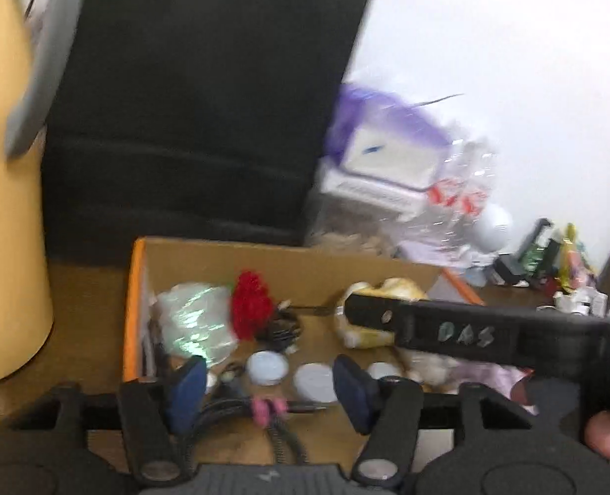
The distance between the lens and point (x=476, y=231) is 553 mm.
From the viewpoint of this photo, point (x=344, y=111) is 296 mm away.
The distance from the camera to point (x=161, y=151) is 297 mm.
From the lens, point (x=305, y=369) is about 289 mm away.
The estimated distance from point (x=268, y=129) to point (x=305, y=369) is 207 mm.
